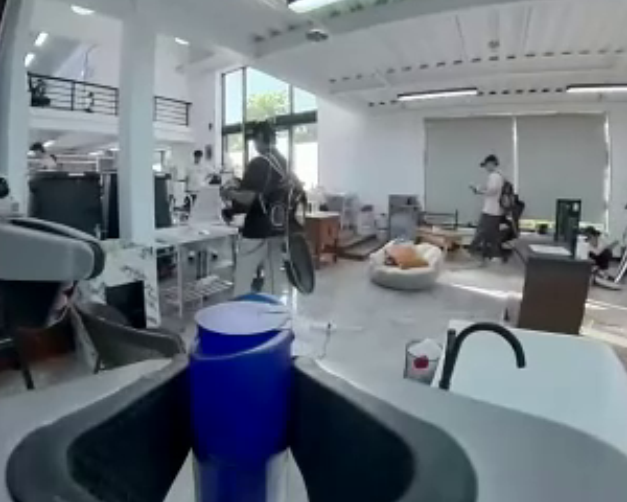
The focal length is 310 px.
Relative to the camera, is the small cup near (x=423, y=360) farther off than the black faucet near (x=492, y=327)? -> yes
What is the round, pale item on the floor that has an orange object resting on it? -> A cushioned pet bed or beanbag
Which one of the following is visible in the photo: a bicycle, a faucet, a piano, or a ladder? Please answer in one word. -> Faucet
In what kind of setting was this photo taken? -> The photo was taken in a bright, spacious indoor workspace with white walls and several people present.
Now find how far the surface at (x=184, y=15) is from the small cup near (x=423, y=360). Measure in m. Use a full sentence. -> The small cup near (x=423, y=360) and the surface at (x=184, y=15) are 3.37 meters apart.
